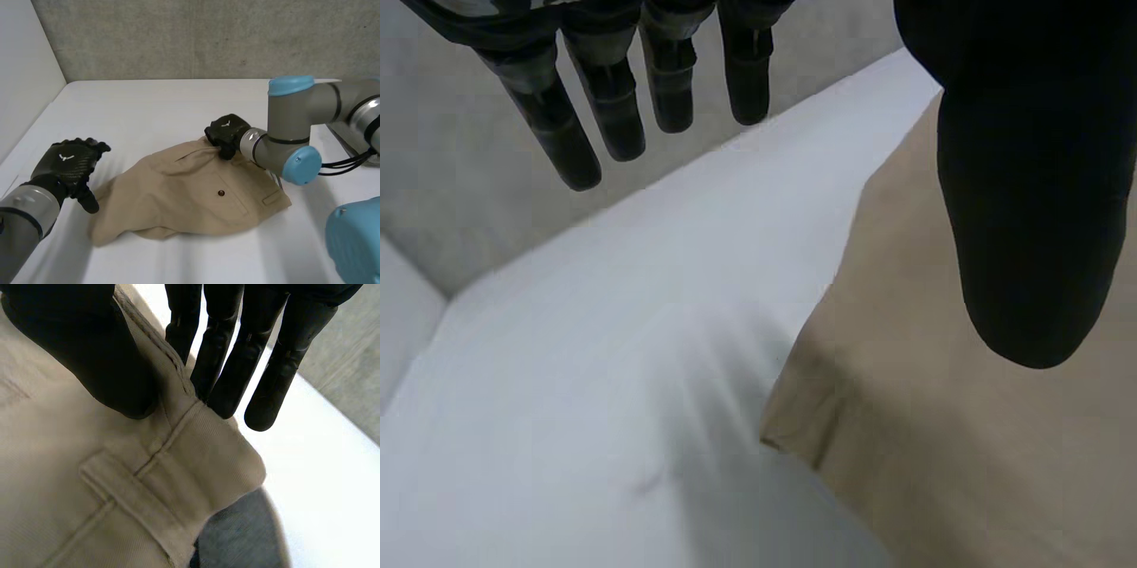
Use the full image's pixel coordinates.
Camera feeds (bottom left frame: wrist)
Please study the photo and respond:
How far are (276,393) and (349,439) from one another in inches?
14.59

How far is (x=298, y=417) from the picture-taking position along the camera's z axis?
0.355 meters

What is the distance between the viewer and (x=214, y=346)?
0.129 m

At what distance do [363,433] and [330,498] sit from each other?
315mm

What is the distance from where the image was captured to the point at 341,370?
1.614 feet

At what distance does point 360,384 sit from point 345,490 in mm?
307

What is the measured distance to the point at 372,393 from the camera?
17.99 inches

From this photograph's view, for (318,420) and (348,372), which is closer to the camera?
(318,420)

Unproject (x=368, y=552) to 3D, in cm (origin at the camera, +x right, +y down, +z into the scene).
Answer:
(16.4, 11.7, 21.1)

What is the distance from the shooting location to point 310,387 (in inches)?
20.48

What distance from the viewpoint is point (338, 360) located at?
1.621 feet

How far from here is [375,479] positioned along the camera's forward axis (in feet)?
1.077

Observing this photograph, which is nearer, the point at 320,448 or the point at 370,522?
the point at 370,522

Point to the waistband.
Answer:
(196, 455)

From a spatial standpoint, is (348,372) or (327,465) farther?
(348,372)

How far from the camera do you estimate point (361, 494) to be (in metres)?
0.279

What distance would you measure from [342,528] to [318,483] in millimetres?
47

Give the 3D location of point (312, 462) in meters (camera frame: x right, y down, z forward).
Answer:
(0.148, 0.046, 0.276)
